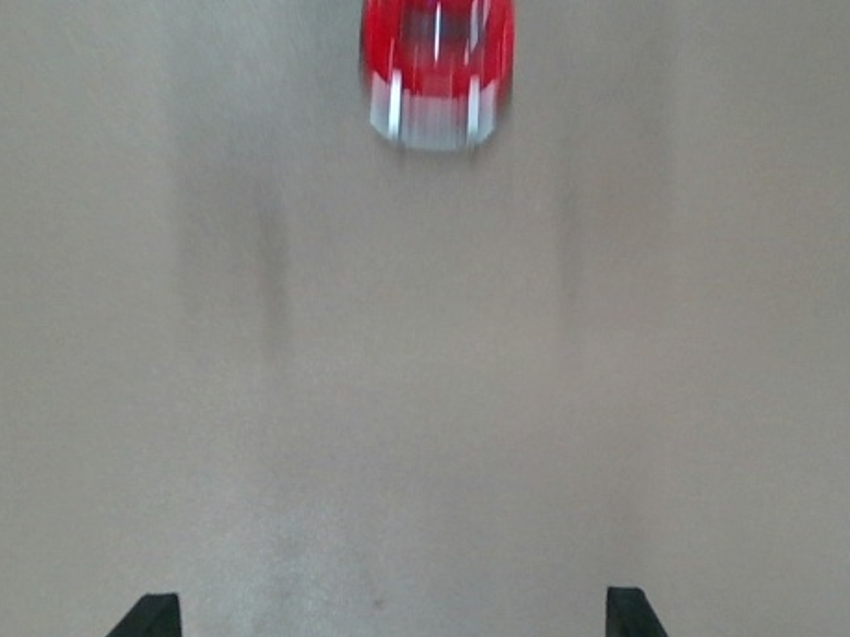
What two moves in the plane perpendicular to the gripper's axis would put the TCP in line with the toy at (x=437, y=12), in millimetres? It's 9 mm to the right and 145 mm up in the gripper's frame.
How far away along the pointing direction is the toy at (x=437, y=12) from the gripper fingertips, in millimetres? Estimated 39 mm.
